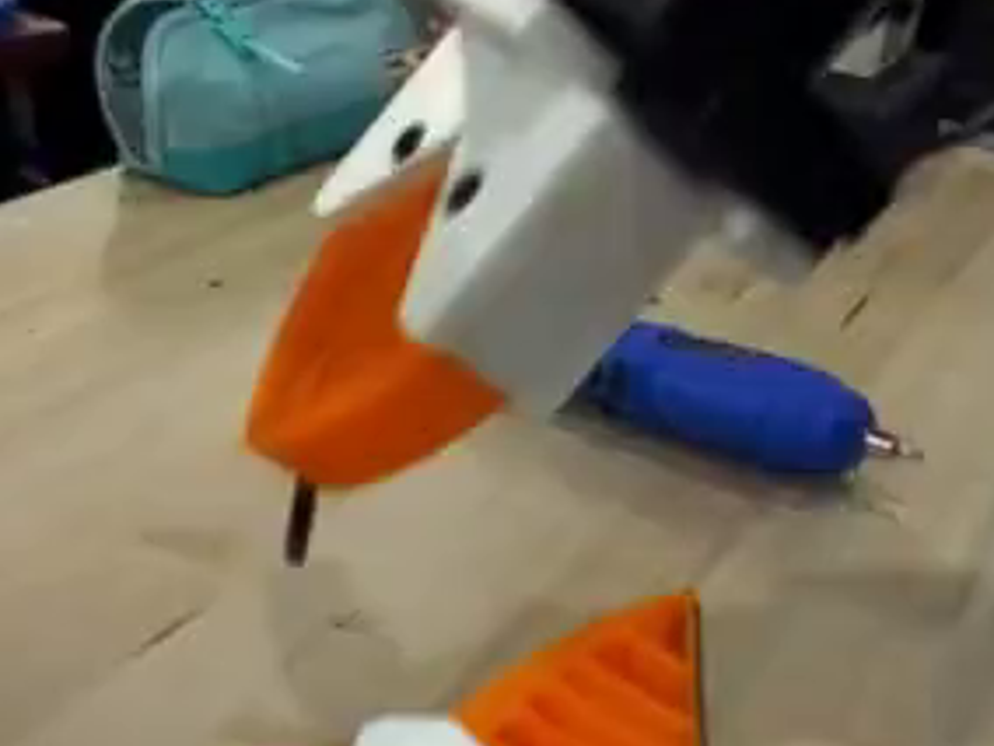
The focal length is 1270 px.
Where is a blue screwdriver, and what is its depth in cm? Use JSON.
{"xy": [719, 397], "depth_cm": 52.0}
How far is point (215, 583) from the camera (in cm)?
43.2
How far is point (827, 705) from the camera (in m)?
0.417
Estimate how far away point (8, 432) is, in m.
0.495
